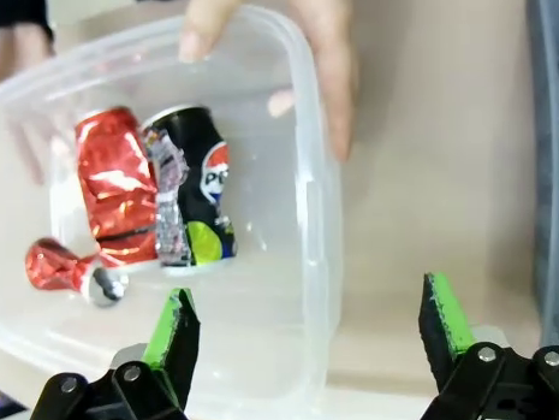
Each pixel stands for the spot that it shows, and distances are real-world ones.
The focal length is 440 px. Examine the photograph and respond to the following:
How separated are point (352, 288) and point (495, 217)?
0.451ft

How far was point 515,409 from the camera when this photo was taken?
8.9cm

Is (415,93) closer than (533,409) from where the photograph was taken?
No

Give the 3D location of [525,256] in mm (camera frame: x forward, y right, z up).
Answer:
(314, 199, -40)

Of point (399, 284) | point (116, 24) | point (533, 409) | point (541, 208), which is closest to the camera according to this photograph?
point (533, 409)

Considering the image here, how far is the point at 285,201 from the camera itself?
379 millimetres

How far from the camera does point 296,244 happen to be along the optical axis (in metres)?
0.377

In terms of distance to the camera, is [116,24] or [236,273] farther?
[116,24]

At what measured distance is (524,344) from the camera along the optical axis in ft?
1.028

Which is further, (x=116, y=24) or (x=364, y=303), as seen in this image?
(x=116, y=24)

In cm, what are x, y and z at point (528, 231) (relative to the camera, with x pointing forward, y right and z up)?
(31.4, 20.1, -1.9)

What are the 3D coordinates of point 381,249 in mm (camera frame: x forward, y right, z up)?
(366, 87, -34)

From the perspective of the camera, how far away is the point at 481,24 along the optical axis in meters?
0.325

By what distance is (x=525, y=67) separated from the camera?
0.311 meters

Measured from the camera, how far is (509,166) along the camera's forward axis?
32.0 cm

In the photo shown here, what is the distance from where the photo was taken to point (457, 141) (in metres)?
0.338

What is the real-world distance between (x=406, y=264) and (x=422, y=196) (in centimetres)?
5.8

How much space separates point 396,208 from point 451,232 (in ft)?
0.169

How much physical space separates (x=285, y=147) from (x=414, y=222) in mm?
127

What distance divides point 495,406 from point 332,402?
32.3 cm

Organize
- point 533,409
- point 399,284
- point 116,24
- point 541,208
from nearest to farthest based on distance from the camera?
point 533,409
point 541,208
point 399,284
point 116,24

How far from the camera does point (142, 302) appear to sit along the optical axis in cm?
45.2

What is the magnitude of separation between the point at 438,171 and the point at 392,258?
0.083m
